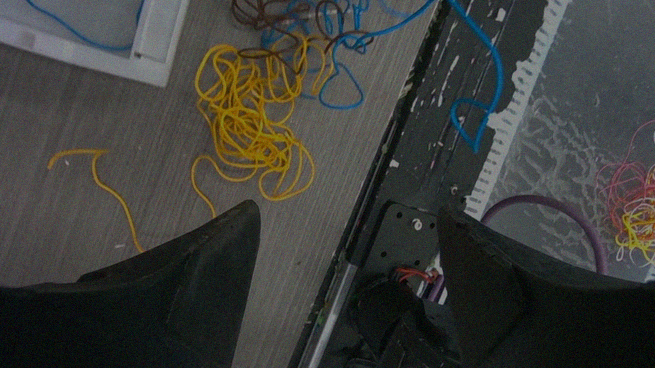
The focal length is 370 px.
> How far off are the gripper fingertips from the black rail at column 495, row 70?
~27.9 cm
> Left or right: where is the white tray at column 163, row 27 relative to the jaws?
left
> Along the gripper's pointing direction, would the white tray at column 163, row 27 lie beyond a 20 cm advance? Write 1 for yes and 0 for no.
0
